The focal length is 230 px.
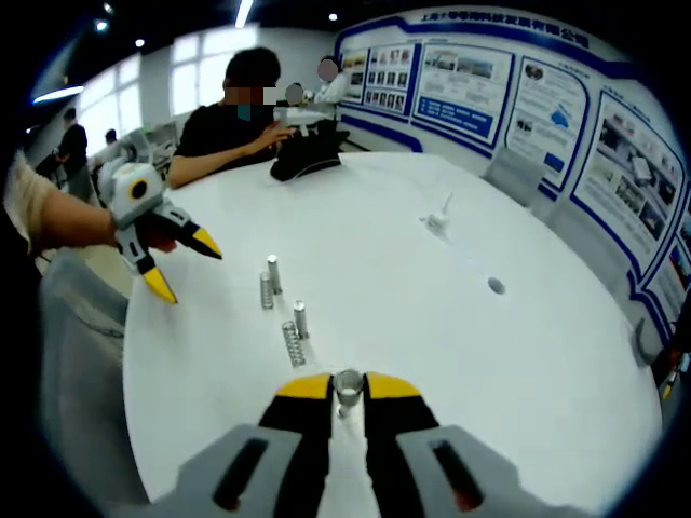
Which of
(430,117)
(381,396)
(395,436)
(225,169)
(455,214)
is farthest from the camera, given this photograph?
(430,117)

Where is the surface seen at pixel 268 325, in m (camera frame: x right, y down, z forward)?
(-0.097, 0.071, 0.254)

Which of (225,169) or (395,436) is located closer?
(395,436)

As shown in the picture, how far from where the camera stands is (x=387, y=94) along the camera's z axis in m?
2.477

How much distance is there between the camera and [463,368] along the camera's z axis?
0.759 ft

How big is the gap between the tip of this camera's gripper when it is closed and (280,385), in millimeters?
124

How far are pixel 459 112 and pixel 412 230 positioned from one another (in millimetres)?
2218

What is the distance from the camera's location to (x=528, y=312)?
0.303m

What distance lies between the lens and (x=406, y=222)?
0.453 m

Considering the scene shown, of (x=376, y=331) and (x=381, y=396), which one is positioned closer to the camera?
(x=381, y=396)

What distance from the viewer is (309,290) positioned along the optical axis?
300 millimetres

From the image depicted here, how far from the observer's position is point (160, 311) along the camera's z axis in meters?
0.237

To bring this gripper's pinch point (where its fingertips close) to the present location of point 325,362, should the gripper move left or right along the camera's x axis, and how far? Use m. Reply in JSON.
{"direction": "left", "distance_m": 0.030}

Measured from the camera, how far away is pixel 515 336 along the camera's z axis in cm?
26.7

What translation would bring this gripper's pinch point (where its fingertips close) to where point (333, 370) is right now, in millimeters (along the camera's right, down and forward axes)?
(-21, 49, 98)

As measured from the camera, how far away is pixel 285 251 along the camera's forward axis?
351 mm

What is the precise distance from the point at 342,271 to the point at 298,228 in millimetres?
131

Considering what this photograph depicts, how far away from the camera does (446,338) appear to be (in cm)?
26.3

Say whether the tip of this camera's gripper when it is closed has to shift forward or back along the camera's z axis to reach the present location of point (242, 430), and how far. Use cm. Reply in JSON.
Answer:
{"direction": "back", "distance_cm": 7.7}

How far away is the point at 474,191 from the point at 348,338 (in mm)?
702

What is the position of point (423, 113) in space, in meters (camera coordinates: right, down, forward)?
(0.877, -1.804, 2.128)

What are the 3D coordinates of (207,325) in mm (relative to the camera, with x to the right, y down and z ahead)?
(-178, 74, 239)

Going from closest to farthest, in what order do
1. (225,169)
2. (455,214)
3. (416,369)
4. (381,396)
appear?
(381,396) → (416,369) → (455,214) → (225,169)

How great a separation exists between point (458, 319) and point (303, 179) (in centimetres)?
49.7

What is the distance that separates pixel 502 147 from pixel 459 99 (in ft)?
2.552

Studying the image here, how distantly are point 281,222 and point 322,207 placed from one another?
3.83 inches

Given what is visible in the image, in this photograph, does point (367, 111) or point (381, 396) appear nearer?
point (381, 396)
